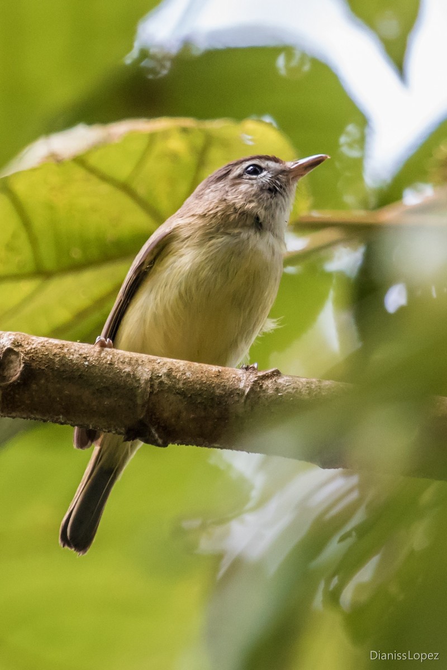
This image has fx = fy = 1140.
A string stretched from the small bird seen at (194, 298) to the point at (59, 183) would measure 4.4 centimeters.
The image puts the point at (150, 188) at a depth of 26.0 centimeters.
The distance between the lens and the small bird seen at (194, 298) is 27.0 centimeters.
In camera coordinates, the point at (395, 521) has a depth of 14.8 centimeters.
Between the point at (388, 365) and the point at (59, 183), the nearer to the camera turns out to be the point at (388, 365).
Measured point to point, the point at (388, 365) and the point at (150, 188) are 13.4 centimeters apart.
